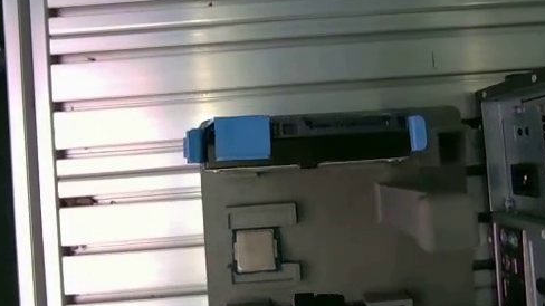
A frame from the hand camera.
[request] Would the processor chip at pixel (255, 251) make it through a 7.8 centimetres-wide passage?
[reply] Yes
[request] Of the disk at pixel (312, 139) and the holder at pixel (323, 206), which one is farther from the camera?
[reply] The holder
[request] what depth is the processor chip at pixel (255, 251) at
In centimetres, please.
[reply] 35.0 centimetres
